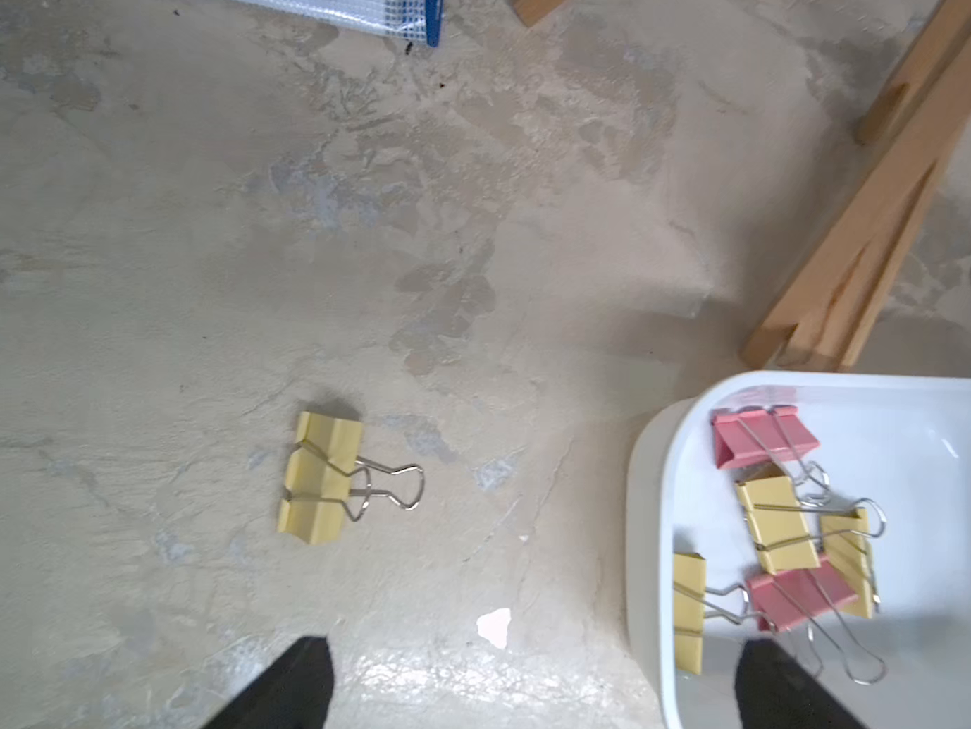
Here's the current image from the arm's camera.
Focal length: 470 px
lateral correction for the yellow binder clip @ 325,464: left
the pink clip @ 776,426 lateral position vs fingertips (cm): 12.8 right
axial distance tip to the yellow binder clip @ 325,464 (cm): 10.5
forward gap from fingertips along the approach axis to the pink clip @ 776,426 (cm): 15.8
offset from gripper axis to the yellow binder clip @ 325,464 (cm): 9.2 left; 2.9 down
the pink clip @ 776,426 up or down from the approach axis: down
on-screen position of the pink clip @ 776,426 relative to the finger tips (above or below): above
